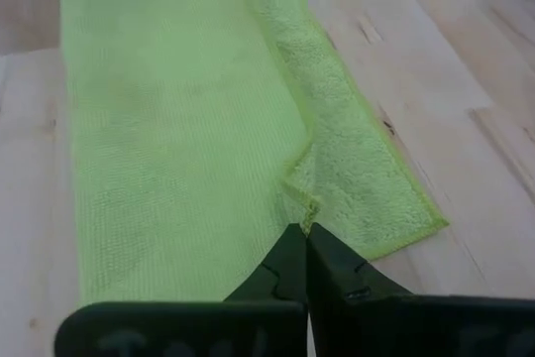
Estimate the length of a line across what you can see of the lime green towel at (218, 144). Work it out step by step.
Physical span ≈ 17.6 cm
Endpoints: (73, 155), (383, 132)
Span in the image = √((383 − 73)² + (155 − 132)²) = 311 px
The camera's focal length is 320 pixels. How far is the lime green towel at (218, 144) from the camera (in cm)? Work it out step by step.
Depth = focal length × physical span / span in the image = 320 × 17.6 / 311 = 18.1 cm
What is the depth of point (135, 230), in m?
0.158
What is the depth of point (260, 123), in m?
0.188
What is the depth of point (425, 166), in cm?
17.8
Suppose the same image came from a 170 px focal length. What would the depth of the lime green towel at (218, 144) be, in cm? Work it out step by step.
Depth = focal length × physical span / span in the image = 170 × 17.6 / 311 = 9.6 cm
